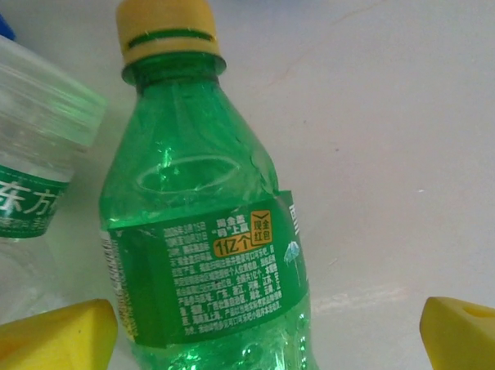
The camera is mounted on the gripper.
State the distance between the gripper fingertips and the green plastic bottle at column 204, row 278. Tell me briefly.
0.027 metres, roughly.
From this vantage point, how far off is the green label at column 31, row 201? Tell me briefly.
Somewhere near 0.090 metres.
Does the direction the gripper faces take it within 0.034 metres of the green label at column 31, row 201?
No
